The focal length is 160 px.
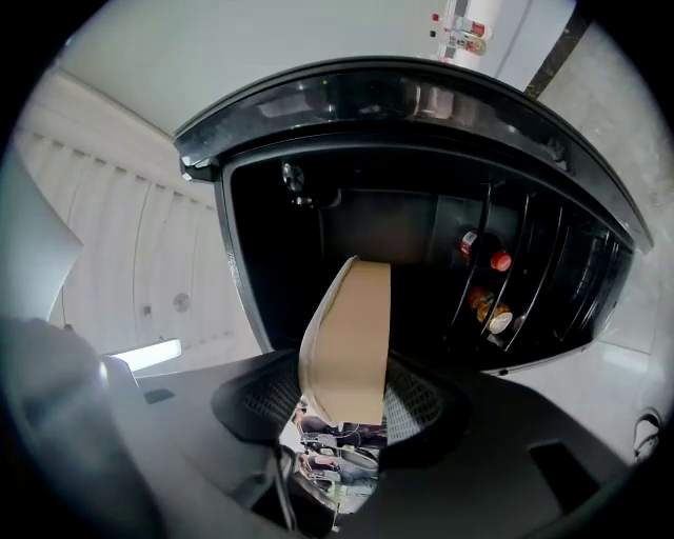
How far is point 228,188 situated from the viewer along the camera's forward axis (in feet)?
0.564

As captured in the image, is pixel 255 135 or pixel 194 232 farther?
pixel 194 232

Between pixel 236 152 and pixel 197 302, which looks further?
pixel 197 302

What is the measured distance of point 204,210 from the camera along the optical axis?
71.17 inches

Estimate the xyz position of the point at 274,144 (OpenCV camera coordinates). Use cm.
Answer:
(-7.2, -14.1, 14.1)

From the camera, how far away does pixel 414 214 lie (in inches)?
16.90

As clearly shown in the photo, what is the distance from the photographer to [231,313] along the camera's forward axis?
2364 mm

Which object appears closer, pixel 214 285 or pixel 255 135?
pixel 255 135

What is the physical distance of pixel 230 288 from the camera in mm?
2374

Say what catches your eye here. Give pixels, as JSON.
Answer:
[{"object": "wire door racks", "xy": [547, 295]}]

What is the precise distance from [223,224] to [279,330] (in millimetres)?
220

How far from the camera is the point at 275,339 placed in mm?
295

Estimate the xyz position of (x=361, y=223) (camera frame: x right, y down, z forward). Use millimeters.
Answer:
(67, -152, 483)

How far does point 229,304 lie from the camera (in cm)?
236.6

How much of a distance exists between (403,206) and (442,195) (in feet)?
0.391

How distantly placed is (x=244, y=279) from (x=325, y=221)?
1.125 feet

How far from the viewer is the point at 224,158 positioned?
15.2 cm

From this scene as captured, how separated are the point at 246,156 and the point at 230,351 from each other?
3.207m
